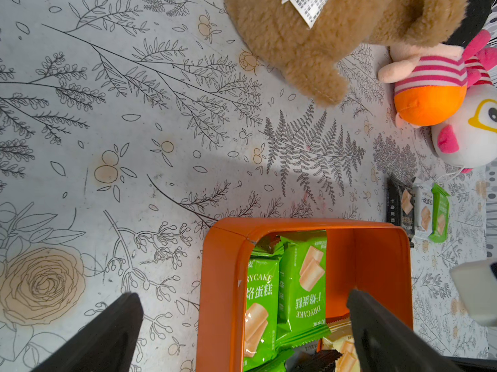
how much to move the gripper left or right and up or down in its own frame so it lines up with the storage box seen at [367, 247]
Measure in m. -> right by 0.140 metres / down by 0.090 metres
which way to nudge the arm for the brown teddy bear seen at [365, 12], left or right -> right
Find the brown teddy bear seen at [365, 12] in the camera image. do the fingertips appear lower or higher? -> lower
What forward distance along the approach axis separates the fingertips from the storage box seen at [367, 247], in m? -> 0.124 metres
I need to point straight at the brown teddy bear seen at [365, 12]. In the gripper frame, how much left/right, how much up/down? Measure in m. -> right by 0.080 metres / up by 0.110 metres
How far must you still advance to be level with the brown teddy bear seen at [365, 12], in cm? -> 10.9 centimetres
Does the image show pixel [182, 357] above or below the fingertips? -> below
